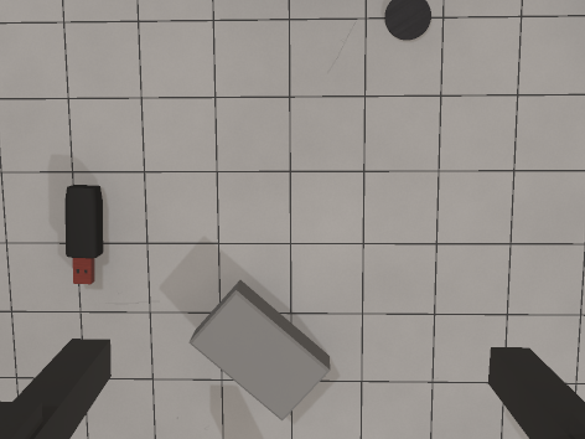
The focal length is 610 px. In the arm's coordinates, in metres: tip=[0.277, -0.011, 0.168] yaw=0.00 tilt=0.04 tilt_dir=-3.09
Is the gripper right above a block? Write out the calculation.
Block: pixel (260, 350)
Going straight down, the gripper lands at: (303, 273)
Offset right in the picture: about -0.017 m
Offset up in the picture: about -0.029 m
Picture right, in the arm's axes = (cos(yaw), sin(yaw)) = (cos(0.00), sin(0.00)) = (1.000, 0.000)
Picture up, in the arm's axes = (-sin(yaw), cos(yaw)) = (0.000, 1.000)
Move = offset right * picture right + offset up * picture up = -0.017 * (1.000, 0.000) + (-0.029) * (0.000, 1.000) = (-0.017, -0.029) m
New position = tip + move = (0.277, -0.011) + (-0.017, -0.029) = (0.260, -0.040) m
Length of the move = sqrt((-0.017)^2 + (-0.029)^2) = 0.034 m
Lined up (within 0.02 m)? 0.034 >= 0.02, so no
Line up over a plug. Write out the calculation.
Plug: pixel (83, 230)
Going straight down, the gripper lands at: (303, 273)
Offset right in the picture: about -0.093 m
Offset up in the picture: about 0.019 m
Picture right, in the arm's axes = (cos(yaw), sin(yaw)) = (cos(0.00), sin(0.00)) = (1.000, 0.000)
Picture up, in the arm's axes = (-sin(yaw), cos(yaw)) = (0.000, 1.000)
Move = offset right * picture right + offset up * picture up = -0.093 * (1.000, 0.000) + 0.019 * (0.000, 1.000) = (-0.093, 0.019) m
New position = tip + move = (0.277, -0.011) + (-0.093, 0.019) = (0.184, 0.008) m
Length of the move = sqrt((-0.093)^2 + 0.019^2) = 0.095 m
Lined up to begin with (within 0.02 m)? 0.095 >= 0.02, so no
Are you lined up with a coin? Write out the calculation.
Coin: pixel (408, 16)
Going straight down, the gripper lands at: (303, 273)
Offset right in the picture: about 0.040 m
Offset up in the picture: about 0.110 m
Picture right, in the arm's axes = (cos(yaw), sin(yaw)) = (cos(0.00), sin(0.00)) = (1.000, 0.000)
Picture up, in the arm's axes = (-sin(yaw), cos(yaw)) = (0.000, 1.000)
Move = offset right * picture right + offset up * picture up = 0.040 * (1.000, 0.000) + 0.110 * (0.000, 1.000) = (0.040, 0.110) m
New position = tip + move = (0.277, -0.011) + (0.040, 0.110) = (0.317, 0.099) m
Length of the move = sqrt(0.040^2 + 0.110^2) = 0.117 m
Lined up (within 0.02 m)? 0.117 >= 0.02, so no
